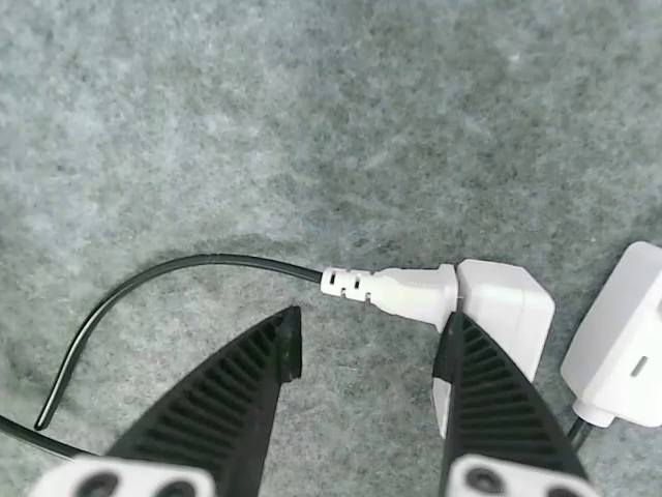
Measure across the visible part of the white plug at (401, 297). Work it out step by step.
True span ~ 3.3 cm
Edge pixels: (343, 297), (455, 297)
Apparent span = 455 - 343 = 112 px
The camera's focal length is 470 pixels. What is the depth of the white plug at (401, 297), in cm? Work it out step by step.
Depth = focal length * true span / apparent span = 470 * 3.3 / 112 = 13.8 cm
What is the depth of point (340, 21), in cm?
12.6
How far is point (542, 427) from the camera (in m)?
0.086
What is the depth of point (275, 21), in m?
0.127
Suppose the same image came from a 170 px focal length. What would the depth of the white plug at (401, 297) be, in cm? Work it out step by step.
Depth = focal length * true span / apparent span = 170 * 3.3 / 112 = 5.0 cm
